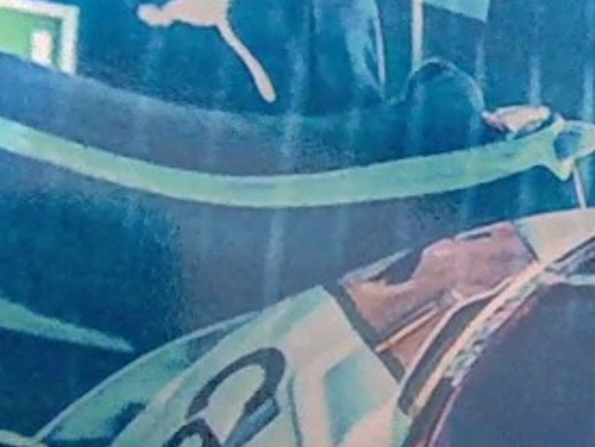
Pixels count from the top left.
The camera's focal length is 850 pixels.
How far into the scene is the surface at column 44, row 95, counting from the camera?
About 4.1 in.
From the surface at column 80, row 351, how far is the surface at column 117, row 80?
About 1.3 in.
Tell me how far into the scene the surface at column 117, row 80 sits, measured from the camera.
About 4.2 in.
